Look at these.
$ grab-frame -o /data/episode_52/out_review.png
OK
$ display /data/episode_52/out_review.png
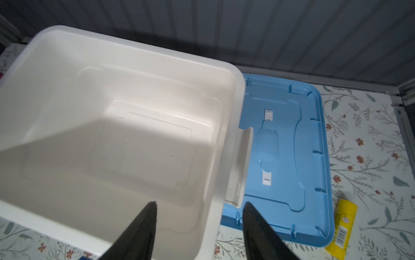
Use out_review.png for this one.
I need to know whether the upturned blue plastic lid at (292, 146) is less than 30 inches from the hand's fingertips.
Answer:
Yes.
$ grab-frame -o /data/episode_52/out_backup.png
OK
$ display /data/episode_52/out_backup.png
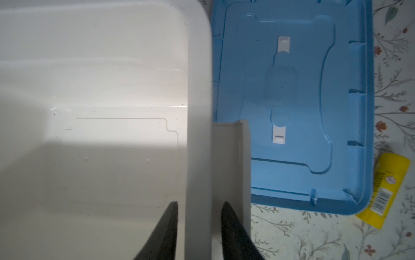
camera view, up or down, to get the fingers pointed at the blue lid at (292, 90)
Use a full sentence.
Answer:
To aim directly at the blue lid at (292, 90), the end effector must shift, in its own camera frame, up.
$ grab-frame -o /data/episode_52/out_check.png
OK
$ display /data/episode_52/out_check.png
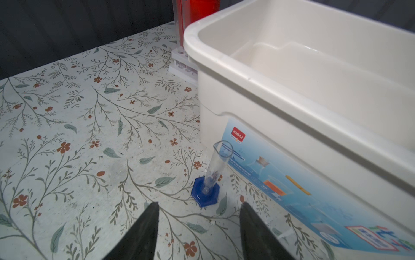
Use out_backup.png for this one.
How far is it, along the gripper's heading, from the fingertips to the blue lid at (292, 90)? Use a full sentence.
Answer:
For the fingertips to be even with the blue lid at (292, 90), the arm must advance 6.6 inches.
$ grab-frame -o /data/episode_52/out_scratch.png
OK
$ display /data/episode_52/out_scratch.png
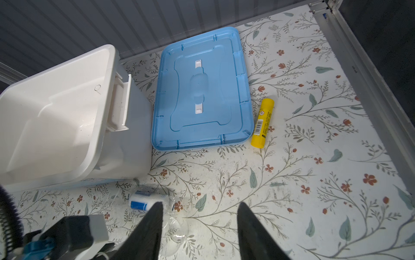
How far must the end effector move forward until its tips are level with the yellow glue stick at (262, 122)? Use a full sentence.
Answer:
The approach-axis offset between the TCP and the yellow glue stick at (262, 122) is 7.8 inches.
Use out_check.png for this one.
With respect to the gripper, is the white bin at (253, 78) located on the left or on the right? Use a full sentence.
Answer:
For alignment with the white bin at (253, 78), the direction of travel is right.
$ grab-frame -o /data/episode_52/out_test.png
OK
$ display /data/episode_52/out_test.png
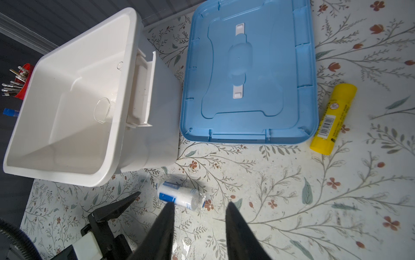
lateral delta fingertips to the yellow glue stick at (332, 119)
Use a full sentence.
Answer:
Centering the tool tip on the yellow glue stick at (332, 119) calls for a sideways translation of 7.3 inches to the right.
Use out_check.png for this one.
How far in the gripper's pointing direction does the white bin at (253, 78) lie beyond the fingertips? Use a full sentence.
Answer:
The remaining forward travel before the fingers are even with the white bin at (253, 78) is 1.7 inches.
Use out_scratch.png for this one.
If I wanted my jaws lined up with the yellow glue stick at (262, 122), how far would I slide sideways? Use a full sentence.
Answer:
The left/right gap between the gripper fingers and the yellow glue stick at (262, 122) measures 5.0 inches to the right.
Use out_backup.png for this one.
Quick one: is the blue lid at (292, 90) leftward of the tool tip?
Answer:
No.
